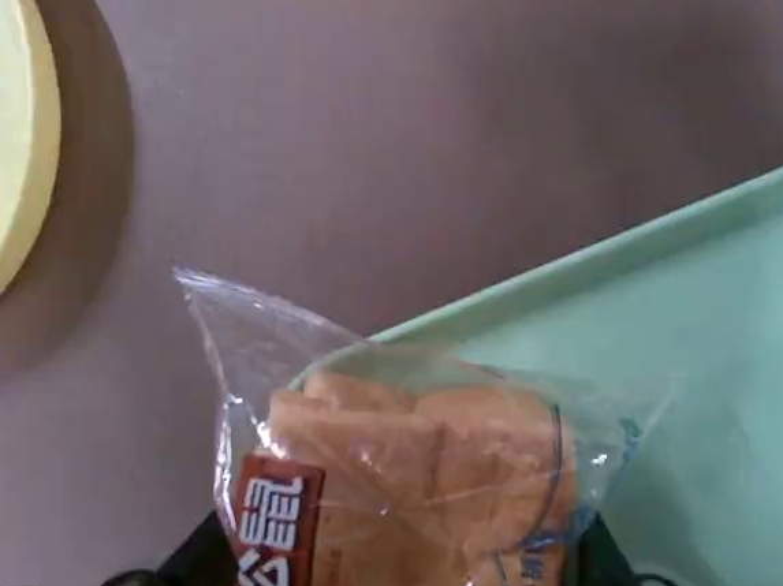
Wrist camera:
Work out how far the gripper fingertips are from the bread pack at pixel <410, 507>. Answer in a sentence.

The separation between the fingertips and the bread pack at pixel <410, 507> measures 4.2 cm.

